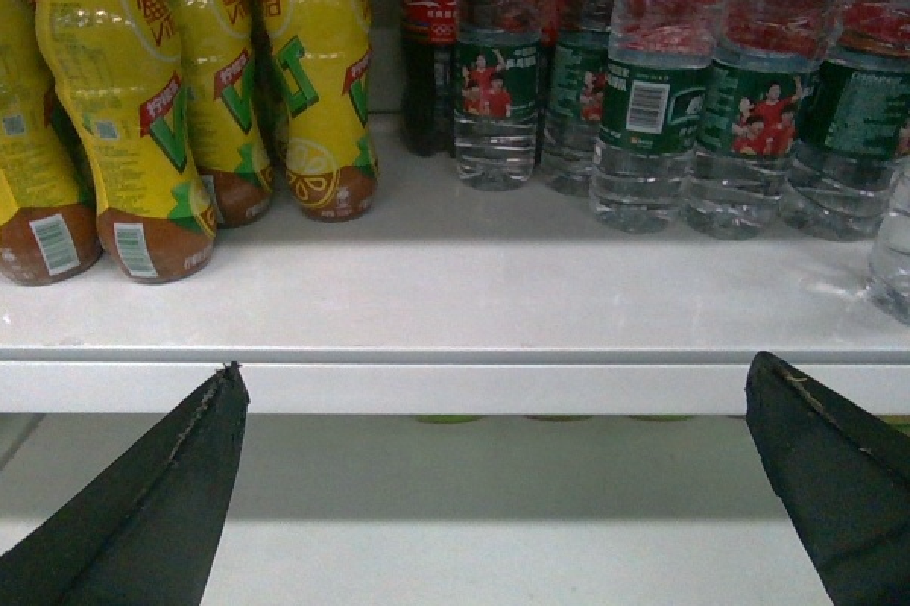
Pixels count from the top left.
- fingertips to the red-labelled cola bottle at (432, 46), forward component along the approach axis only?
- 16.7 inches
